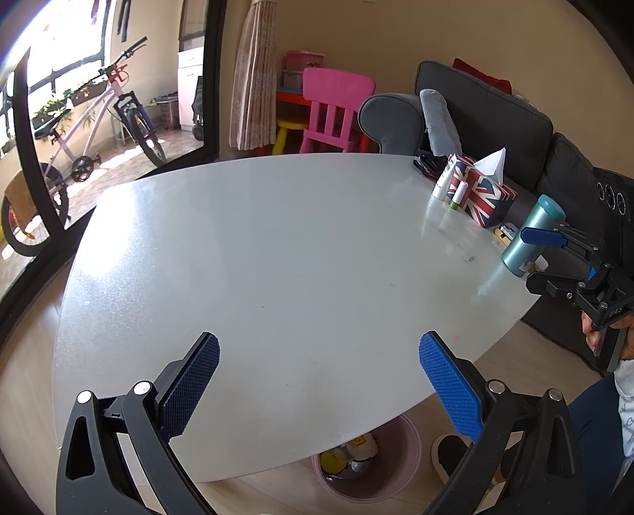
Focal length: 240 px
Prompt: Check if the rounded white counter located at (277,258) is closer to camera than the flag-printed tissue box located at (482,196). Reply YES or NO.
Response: YES

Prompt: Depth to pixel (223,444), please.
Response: roughly 15.3 cm

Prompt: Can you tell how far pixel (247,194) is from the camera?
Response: roughly 38.9 cm

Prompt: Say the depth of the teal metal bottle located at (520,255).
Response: roughly 33.7 cm

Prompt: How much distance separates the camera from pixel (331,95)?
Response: roughly 96.2 cm

